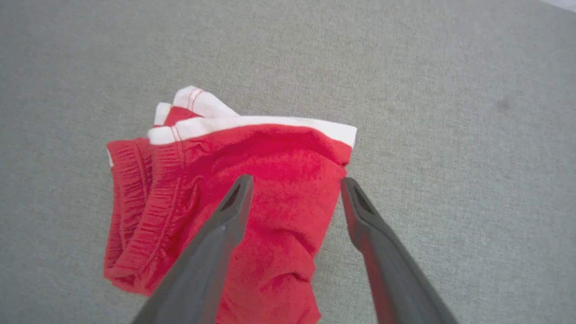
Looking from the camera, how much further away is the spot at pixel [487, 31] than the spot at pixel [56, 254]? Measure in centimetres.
5.6 centimetres
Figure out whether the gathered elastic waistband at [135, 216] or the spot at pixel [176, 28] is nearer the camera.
the gathered elastic waistband at [135, 216]
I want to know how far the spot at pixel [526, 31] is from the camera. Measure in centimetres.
23.2 centimetres
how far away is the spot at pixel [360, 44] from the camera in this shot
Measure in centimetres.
21.5 centimetres
